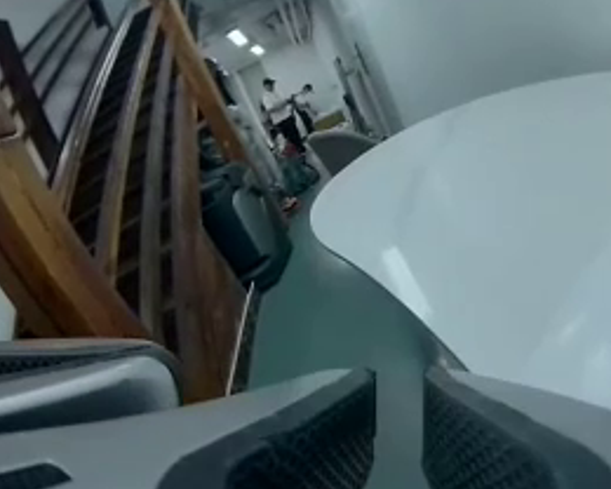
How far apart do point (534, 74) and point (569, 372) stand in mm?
887

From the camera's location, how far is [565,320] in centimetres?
16.4

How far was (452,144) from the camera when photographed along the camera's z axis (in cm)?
49.7

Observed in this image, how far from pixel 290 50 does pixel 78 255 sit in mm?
3706

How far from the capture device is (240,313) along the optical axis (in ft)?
6.55

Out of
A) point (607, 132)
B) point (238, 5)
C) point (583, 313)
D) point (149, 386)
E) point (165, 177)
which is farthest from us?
point (238, 5)

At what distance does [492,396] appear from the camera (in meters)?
0.08

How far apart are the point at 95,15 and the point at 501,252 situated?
535.9 centimetres

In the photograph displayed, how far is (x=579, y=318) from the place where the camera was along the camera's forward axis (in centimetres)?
15.9

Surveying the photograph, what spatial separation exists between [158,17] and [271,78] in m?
1.85

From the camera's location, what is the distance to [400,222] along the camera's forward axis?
369 millimetres

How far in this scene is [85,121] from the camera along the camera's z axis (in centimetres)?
112.9

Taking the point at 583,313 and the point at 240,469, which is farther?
the point at 583,313

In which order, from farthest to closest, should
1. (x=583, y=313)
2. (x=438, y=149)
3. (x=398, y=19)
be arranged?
(x=398, y=19) > (x=438, y=149) > (x=583, y=313)

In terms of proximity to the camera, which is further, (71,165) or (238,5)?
(238,5)

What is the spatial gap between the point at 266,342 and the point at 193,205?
2.694 ft

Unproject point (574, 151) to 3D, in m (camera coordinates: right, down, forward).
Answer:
(0.277, -0.093, 0.294)

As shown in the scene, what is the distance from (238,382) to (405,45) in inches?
70.64

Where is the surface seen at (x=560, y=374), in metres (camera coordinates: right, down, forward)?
(0.120, 0.069, 0.143)

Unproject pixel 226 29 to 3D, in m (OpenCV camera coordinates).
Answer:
(-0.995, -2.390, 3.702)

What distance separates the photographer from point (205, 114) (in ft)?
8.78

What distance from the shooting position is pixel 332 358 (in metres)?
1.50

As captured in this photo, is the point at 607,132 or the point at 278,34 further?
the point at 278,34
